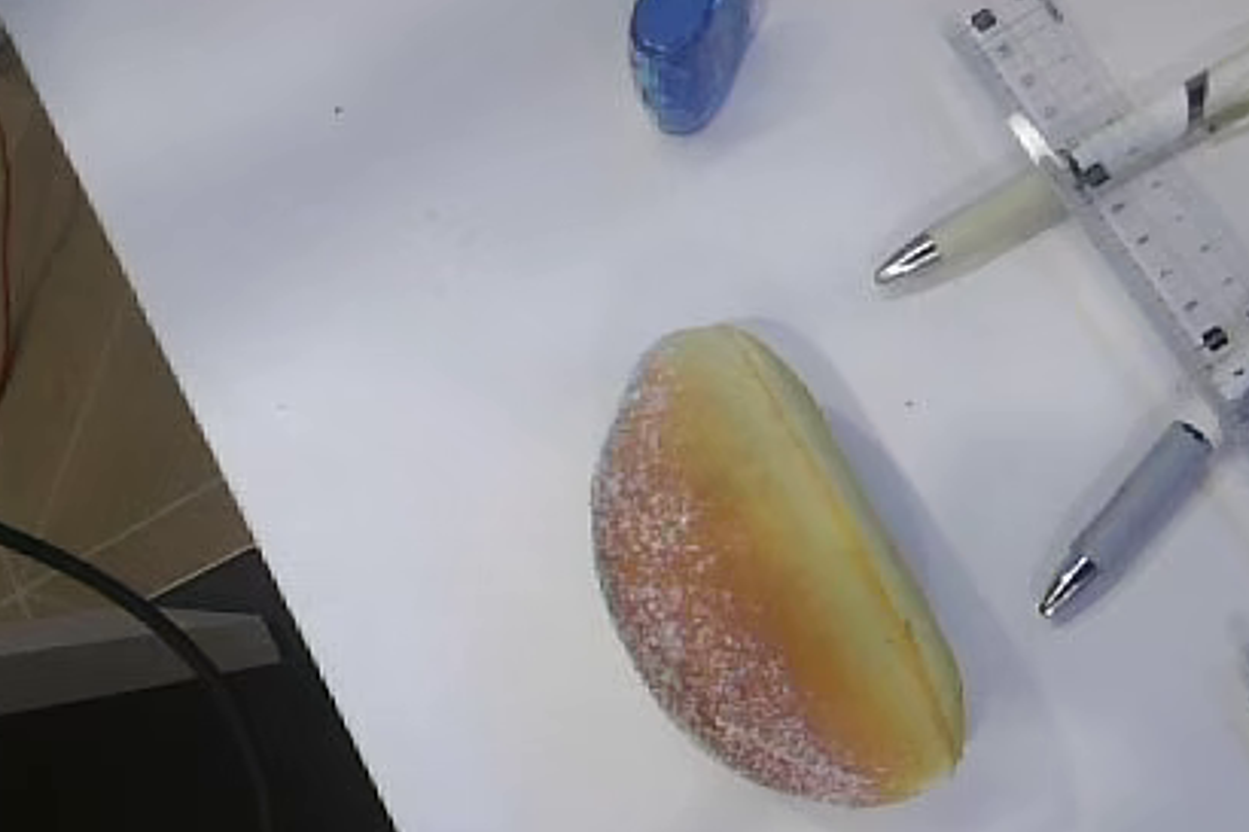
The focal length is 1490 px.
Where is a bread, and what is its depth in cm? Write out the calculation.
Pixel: (766, 604)
Endpoints: (637, 375), (876, 803)
Size in the image = √((876 − 637)² + (803 − 375)²) = 490 px
Actual size ≈ 10.6 cm
Depth = focal length × actual size / size in the image = 1490 × 10.6 / 490 = 32.2 cm
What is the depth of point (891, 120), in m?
0.384
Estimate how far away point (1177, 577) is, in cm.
35.5
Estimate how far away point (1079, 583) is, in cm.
34.9
